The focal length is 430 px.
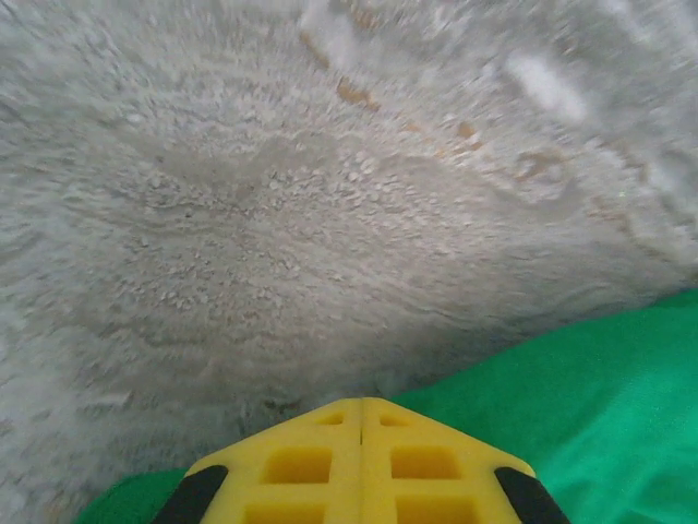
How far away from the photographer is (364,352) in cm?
11.5

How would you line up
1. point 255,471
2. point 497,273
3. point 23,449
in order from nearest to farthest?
point 255,471 → point 23,449 → point 497,273

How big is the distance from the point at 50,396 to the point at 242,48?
0.087m

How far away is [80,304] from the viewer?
0.091 meters

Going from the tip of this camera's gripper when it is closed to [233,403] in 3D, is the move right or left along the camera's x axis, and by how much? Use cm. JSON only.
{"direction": "left", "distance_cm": 3.1}

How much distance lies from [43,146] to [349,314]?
0.252 ft

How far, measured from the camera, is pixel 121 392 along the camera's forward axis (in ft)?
0.311

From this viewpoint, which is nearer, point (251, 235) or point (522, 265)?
point (251, 235)

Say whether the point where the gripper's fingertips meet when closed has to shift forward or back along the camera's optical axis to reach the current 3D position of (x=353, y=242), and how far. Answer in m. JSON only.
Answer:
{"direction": "forward", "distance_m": 0.018}

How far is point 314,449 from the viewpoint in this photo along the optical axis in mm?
71

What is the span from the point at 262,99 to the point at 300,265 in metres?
0.040

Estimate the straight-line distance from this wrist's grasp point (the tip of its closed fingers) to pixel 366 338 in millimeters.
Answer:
26

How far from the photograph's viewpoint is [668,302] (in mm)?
152

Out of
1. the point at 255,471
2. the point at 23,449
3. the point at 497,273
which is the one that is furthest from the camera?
the point at 497,273

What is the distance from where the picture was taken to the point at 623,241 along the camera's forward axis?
0.475 feet

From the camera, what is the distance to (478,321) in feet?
0.415

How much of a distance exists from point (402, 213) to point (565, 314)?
0.067 m

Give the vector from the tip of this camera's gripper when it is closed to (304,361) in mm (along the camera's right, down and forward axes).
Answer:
(-14, -10, 16)

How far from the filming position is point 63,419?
0.300 feet

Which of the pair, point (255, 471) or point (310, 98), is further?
point (310, 98)

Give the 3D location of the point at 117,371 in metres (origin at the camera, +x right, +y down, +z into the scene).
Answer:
(-0.053, 0.024, 0.094)

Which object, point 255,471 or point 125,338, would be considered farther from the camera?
point 125,338

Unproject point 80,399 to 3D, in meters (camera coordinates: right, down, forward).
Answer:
(-0.060, 0.030, 0.092)

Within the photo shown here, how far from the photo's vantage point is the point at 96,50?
0.088m

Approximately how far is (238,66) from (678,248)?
161 mm

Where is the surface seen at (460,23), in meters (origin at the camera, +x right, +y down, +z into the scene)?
(0.029, -0.066, 0.116)

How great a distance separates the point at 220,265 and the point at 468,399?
7.0cm
